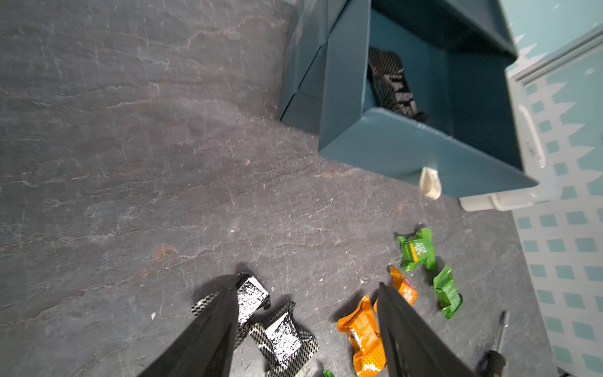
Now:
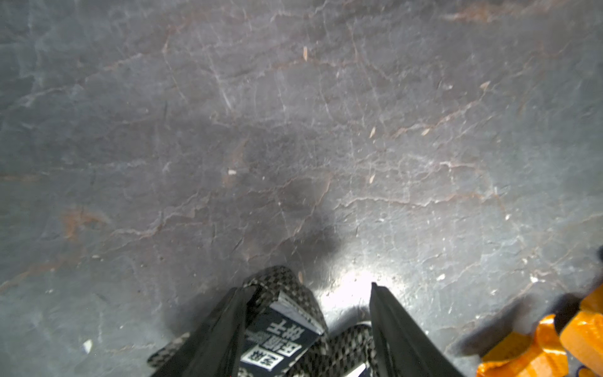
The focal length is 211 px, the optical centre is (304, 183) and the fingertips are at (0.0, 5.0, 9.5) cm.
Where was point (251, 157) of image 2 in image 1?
[240, 225]
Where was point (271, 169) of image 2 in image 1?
[248, 230]
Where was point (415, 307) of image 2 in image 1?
[311, 295]
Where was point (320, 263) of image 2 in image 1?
[267, 272]
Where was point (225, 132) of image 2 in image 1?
[231, 214]
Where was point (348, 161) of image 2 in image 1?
[280, 227]
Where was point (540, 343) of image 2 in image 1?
[363, 308]
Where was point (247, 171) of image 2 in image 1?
[238, 230]
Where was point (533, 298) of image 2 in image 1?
[363, 291]
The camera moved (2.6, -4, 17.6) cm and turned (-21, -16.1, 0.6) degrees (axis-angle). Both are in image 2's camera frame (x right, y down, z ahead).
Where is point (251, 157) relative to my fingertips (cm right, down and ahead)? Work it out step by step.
Same point in image 1: (240, 225)
Lens distortion: small
With the camera's turn undone = (240, 225) rotated by (21, 16.1, -0.6) degrees = (302, 146)
Parallax in x = 302 - 251 = 51 px
Pixels from centre = 302 - 304 = -2 px
Depth = (focal length * move right - pixels from centre * move ahead) / parallax = (211 * 2.6 - (-2) * 17.6) / 51 = (548.6 - (-35.2)) / 51 = 583.8 / 51 = 11.4 cm
Right of the camera = (x - centre x) * depth / focal length = (251 - 304) * 11.4 / 211 = -2.9 cm
Down from the camera = (y - centre y) * depth / focal length = (157 - 183) * 11.4 / 211 = -1.4 cm
From the fingertips = (right, down, depth) - fingertips = (-2.9, -1.4, 11.4) - (0.0, 5.0, 9.5) = (-2.9, -6.4, 1.9) cm
Between the fingers? no
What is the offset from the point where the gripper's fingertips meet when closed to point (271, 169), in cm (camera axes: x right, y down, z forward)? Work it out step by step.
Same point in image 1: (248, 230)
Lens distortion: small
With the camera's turn undone = (248, 230) rotated by (21, 16.1, -0.6) degrees = (310, 151)
Parallax in x = 310 - 271 = 39 px
Pixels from centre = 310 - 304 = 6 px
Depth = (focal length * move right - pixels from centre * move ahead) / parallax = (211 * 2.6 - 6 * 17.6) / 39 = (548.6 - 105.6) / 39 = 443 / 39 = 11.4 cm
Right of the camera = (x - centre x) * depth / focal length = (271 - 304) * 11.4 / 211 = -1.8 cm
Down from the camera = (y - centre y) * depth / focal length = (169 - 183) * 11.4 / 211 = -0.8 cm
From the fingertips = (right, down, depth) - fingertips = (-1.8, -0.8, 11.4) - (0.0, 5.0, 9.5) = (-1.8, -5.8, 1.9) cm
Between the fingers? no
